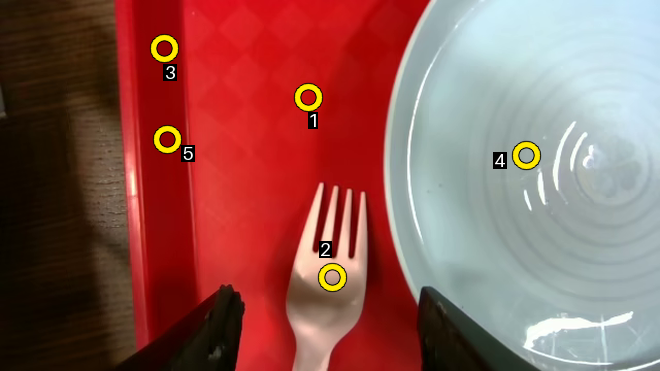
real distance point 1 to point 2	6.5 centimeters
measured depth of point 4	12.5 centimeters
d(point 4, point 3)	13.5 centimeters
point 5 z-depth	11.2 centimeters
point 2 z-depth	11.5 centimeters
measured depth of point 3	11.2 centimeters
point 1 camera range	12.2 centimeters
